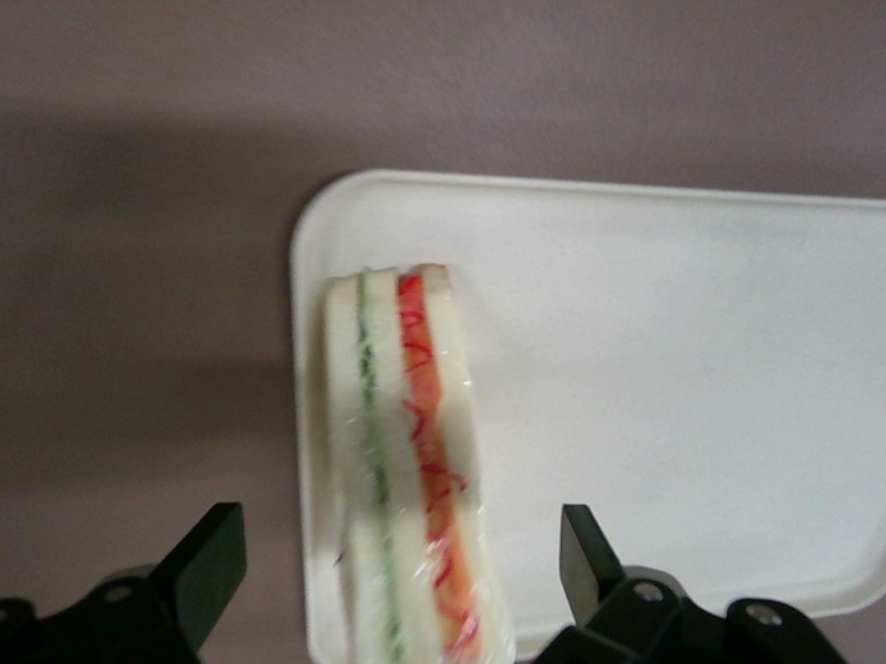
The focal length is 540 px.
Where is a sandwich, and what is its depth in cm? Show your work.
Position in the image: (410, 471)
Endpoints: (332, 482), (477, 461)
Apparent size = √((477 - 332)² + (482 - 461)²) = 147 px
Actual size ≈ 5.0 cm
Distance = focal length · actual size / apparent size = 540 · 5.0 / 147 = 18.4 cm
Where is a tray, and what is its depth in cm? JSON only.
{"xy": [665, 401], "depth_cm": 27.4}
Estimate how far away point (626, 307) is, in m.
0.249
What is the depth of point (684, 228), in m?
0.239
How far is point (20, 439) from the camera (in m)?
0.218
